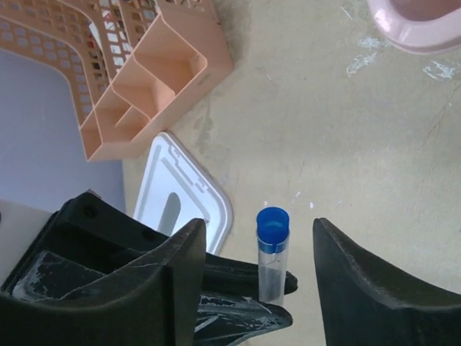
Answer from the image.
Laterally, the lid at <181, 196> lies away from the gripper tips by 0.12 meters left.
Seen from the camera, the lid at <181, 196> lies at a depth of 0.56 meters.
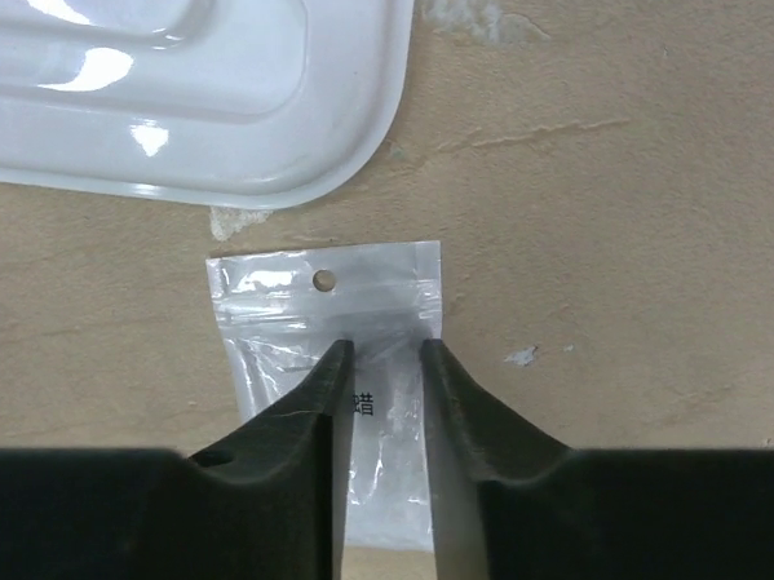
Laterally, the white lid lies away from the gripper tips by 0.04 meters left.
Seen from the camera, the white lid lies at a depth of 0.12 meters.
